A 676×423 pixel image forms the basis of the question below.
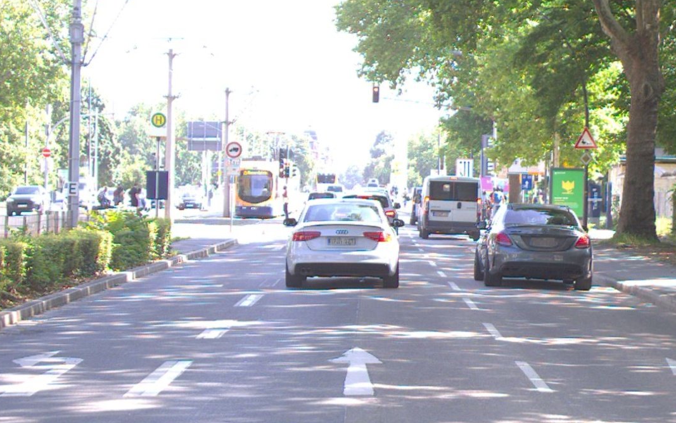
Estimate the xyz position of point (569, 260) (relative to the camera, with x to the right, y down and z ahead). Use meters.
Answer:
(3.79, 0.79, 35.46)

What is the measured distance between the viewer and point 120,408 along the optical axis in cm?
1478

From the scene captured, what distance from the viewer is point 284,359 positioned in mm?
18929

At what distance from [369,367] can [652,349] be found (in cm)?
418

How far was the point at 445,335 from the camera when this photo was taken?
869 inches

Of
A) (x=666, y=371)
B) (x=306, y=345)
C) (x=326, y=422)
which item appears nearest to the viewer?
(x=326, y=422)

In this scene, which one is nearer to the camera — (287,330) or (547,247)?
(287,330)

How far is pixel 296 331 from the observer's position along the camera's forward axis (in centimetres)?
2275

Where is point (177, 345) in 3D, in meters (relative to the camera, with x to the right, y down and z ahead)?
(-1.52, 1.26, 20.60)

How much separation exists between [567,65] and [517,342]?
4963 centimetres

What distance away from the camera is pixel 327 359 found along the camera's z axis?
18.9 meters

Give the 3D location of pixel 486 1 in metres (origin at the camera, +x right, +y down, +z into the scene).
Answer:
(4.06, -5.68, 59.12)

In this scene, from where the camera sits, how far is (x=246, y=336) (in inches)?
853

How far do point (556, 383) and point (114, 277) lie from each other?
676 inches

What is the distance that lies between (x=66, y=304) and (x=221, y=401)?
13259 mm

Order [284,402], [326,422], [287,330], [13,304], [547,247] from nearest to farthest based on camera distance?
[326,422] < [284,402] < [287,330] < [13,304] < [547,247]

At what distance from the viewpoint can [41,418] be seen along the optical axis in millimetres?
14362

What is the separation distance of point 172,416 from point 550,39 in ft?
189

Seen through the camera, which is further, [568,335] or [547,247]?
[547,247]

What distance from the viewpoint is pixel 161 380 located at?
16907 mm

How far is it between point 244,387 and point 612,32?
2208 inches

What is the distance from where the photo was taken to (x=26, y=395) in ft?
51.8
